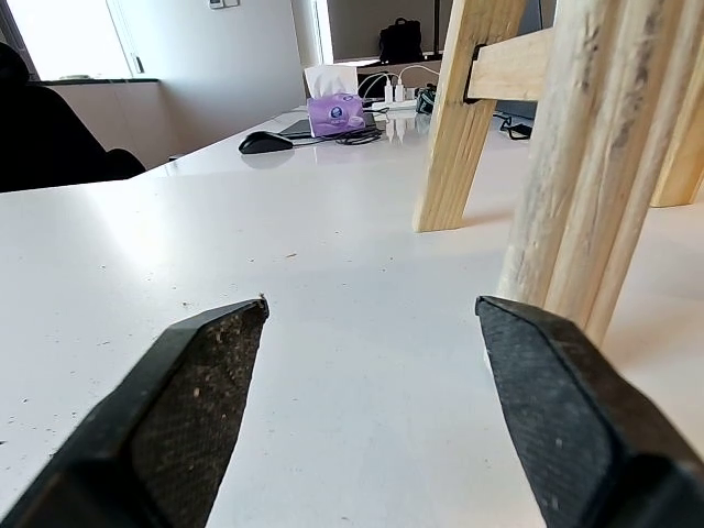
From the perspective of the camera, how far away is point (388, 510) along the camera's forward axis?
0.11 m

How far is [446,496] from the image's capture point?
110mm

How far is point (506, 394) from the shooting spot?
0.265 feet

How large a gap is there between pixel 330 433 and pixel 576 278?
0.366ft

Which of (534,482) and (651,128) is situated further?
(651,128)

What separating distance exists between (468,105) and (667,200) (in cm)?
24.2

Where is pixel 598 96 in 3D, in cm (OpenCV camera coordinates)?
(7.2, -5.7, 10.0)

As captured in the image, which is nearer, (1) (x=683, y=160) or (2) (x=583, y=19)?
(2) (x=583, y=19)

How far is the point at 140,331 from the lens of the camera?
0.20 meters

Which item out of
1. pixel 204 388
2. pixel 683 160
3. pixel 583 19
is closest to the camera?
pixel 204 388

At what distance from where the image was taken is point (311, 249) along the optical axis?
28.9 centimetres

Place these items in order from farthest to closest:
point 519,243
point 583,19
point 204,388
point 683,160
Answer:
point 683,160 > point 519,243 > point 583,19 > point 204,388

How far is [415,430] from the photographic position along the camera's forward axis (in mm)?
132

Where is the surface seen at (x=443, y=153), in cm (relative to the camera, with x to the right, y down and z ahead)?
(6.5, -10.2, 25.9)

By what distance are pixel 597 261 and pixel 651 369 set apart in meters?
0.07

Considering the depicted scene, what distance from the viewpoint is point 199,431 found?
64 mm

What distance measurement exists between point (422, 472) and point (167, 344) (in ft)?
0.32

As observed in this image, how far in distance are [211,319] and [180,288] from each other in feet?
0.63

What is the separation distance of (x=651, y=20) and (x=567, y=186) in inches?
1.85

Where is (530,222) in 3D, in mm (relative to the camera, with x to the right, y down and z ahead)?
(64, -23, 126)

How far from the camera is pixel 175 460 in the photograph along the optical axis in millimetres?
58

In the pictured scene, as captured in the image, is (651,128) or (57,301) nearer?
(651,128)

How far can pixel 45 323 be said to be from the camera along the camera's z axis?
211 millimetres
